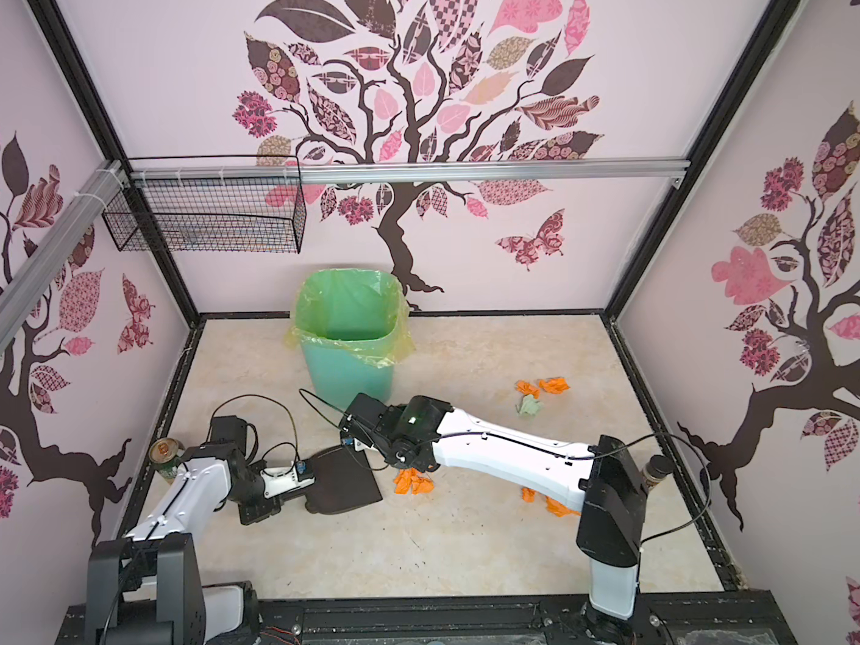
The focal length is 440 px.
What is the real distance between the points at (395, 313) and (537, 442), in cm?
44.2
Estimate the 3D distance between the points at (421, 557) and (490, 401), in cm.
39.9
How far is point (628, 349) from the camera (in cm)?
121.8
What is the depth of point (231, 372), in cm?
111.9
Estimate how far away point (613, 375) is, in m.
1.109
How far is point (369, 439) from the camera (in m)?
0.614
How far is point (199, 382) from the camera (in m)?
1.092
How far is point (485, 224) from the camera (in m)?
1.077
